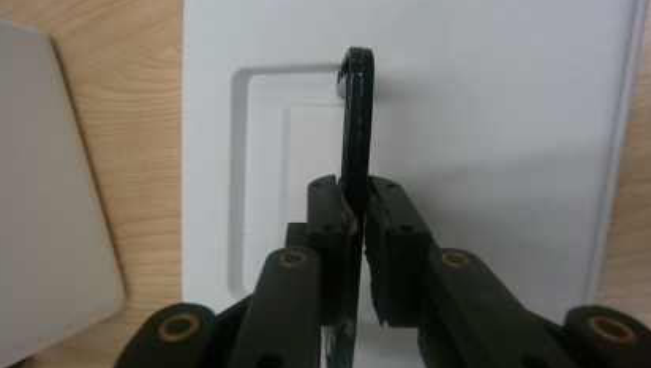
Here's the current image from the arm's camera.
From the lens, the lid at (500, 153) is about 11.4 cm away.
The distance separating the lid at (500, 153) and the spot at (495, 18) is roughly 4.4 cm.
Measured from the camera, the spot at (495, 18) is 11.0 cm away.
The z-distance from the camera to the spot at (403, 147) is 12.7 cm.
